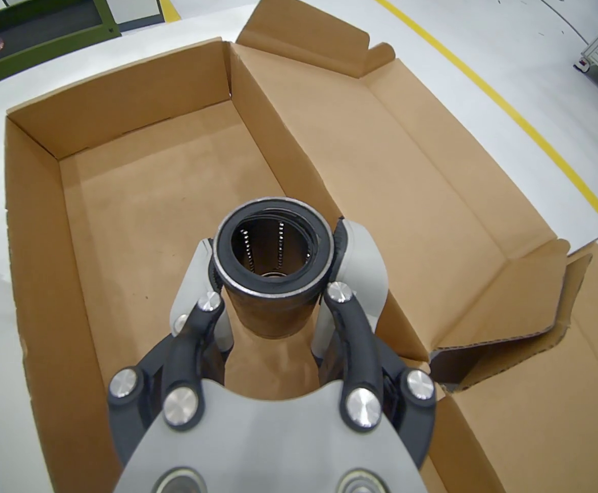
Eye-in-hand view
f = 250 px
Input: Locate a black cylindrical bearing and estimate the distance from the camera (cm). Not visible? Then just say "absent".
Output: (274, 256), 13.9 centimetres
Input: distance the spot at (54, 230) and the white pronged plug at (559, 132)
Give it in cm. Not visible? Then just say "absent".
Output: absent
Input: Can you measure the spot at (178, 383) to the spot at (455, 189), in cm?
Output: About 33.0 centimetres, straight-line.
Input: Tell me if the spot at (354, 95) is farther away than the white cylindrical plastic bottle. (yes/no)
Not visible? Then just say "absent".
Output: absent
